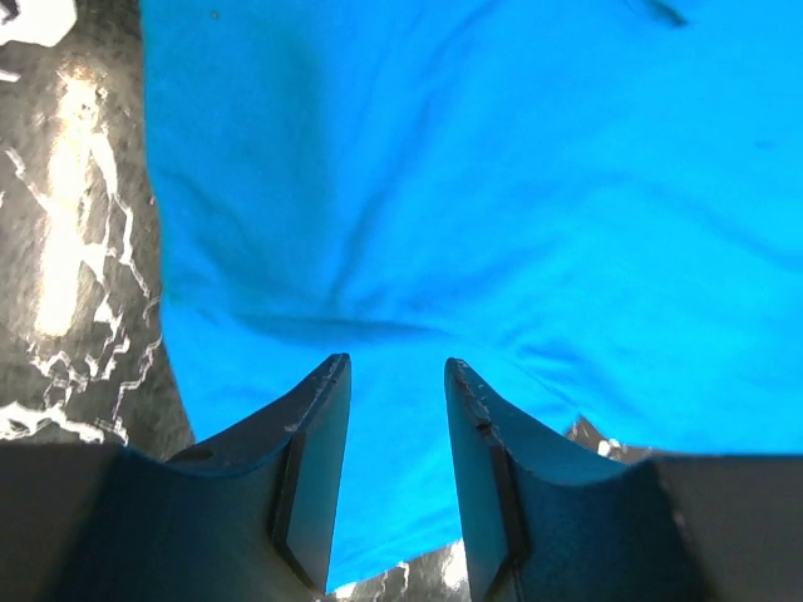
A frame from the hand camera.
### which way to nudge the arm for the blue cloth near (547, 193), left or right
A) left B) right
B

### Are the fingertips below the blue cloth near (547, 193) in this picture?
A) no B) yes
B

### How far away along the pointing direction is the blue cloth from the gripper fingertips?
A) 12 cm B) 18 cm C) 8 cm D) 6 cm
C

